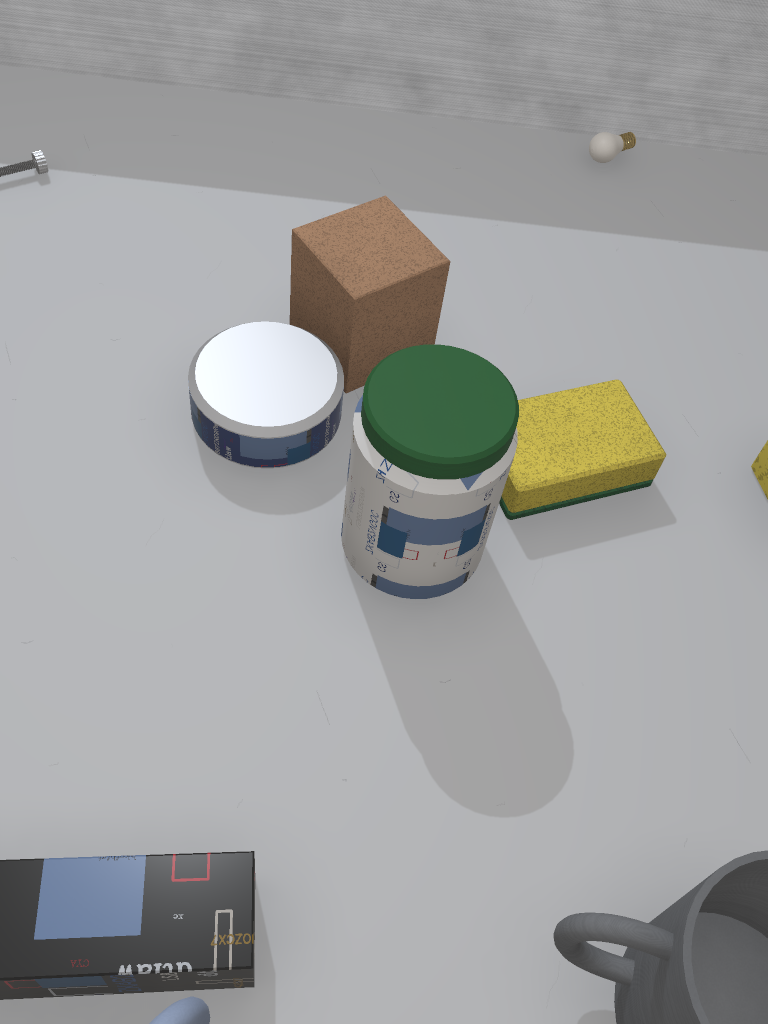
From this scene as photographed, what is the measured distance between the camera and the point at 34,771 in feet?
1.474

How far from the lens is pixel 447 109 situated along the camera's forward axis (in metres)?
1.067

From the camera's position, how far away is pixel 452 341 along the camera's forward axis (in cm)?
62.6

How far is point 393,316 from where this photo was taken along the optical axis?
563mm

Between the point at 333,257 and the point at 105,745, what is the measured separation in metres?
0.278

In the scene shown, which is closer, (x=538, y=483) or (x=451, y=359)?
(x=451, y=359)

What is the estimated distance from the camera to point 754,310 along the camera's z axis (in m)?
0.669

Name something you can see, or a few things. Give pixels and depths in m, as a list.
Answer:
- can [266, 394]: 0.541 m
- mug [669, 972]: 0.359 m

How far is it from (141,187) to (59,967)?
0.498 meters

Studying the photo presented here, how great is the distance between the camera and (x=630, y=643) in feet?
1.691

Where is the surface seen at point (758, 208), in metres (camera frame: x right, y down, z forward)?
(0.271, -0.220, 0.733)

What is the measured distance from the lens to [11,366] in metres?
0.581

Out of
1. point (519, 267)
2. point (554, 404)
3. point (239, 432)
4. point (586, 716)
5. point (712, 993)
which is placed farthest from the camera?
point (519, 267)

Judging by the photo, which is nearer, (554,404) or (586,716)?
(586,716)

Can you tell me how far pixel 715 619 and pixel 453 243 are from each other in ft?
1.010

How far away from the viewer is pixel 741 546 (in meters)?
0.557

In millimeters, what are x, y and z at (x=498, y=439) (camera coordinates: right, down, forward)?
(49, -31, 433)

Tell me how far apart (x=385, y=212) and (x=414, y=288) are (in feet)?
0.174
